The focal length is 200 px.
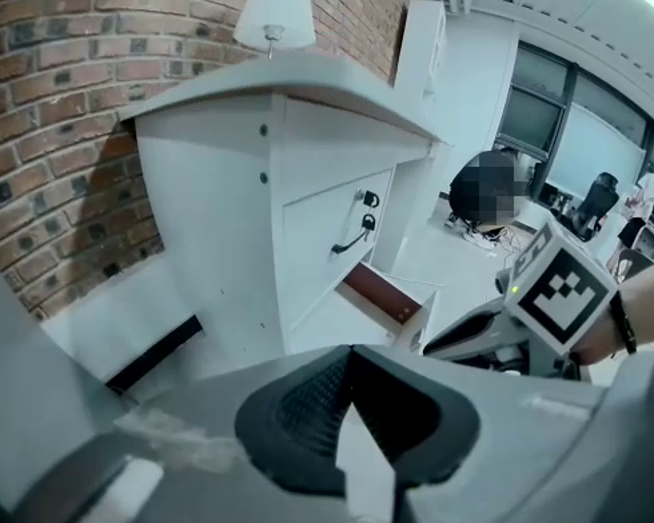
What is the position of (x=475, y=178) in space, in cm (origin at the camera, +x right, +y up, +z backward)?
(117.4, 64.6, -125.8)

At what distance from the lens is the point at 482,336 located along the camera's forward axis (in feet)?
0.492

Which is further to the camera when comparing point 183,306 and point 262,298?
point 183,306

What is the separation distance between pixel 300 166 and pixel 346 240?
181 millimetres

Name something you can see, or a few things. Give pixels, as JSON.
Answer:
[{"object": "white lamp", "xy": [274, 11]}, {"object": "brick wall", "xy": [47, 70]}]

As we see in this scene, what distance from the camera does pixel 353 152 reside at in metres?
0.204

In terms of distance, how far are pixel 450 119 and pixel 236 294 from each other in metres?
2.841

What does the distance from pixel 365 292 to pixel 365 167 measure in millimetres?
370

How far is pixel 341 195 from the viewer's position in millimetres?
230

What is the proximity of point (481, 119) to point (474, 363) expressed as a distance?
2.849 meters

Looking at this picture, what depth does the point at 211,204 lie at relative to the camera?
7.66 inches

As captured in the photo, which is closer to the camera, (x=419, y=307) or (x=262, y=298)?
(x=262, y=298)

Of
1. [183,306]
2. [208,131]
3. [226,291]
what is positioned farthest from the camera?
[183,306]

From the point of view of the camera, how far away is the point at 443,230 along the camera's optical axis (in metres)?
1.629

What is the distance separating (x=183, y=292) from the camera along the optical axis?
1.896 feet

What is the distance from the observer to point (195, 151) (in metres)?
0.171

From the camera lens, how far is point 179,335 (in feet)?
2.067

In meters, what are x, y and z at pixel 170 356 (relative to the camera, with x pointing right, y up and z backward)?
(-0.581, -0.361, -0.618)
